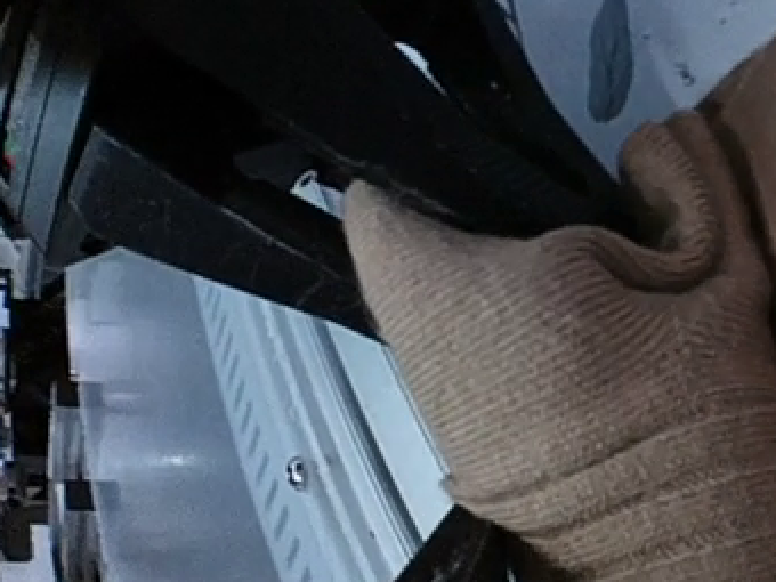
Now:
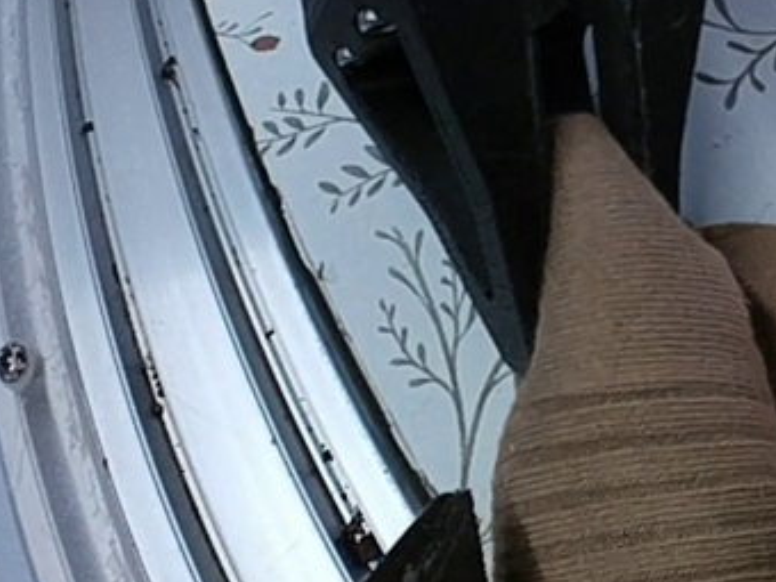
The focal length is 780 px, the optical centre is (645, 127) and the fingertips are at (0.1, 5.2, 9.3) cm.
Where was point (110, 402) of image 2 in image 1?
[360, 474]
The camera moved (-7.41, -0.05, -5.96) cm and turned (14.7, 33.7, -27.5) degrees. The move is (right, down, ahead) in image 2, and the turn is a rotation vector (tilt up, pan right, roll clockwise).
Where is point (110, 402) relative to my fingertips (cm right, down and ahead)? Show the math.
In image 1: (360, 474)
Lens distortion: large, but it has little effect on this depth
With the camera's turn undone = (360, 474) rotated by (-14.7, -33.7, 27.5) degrees = (-1026, 615)
Shift in x = -1026 - 110 = -1136 px
Pixels from centre = -1026 - 645 = -1671 px
Depth = (focal length * move right - pixels from centre * move ahead) / shift = (780 * (-7.41) - (-1671) * (-5.96)) / (-1136) = (-5779.8 - 9959.16) / (-1136) = -15738.96 / (-1136) = 13.9 cm
Right of the camera ~ -12.0 cm
Down from the camera ~ 6.1 cm
Offset = (right, down, depth) - fingertips = (-12.0, 6.1, 13.9) - (0.1, 5.2, 9.3) = (-12.1, 0.9, 4.6) cm
Between the fingers? no
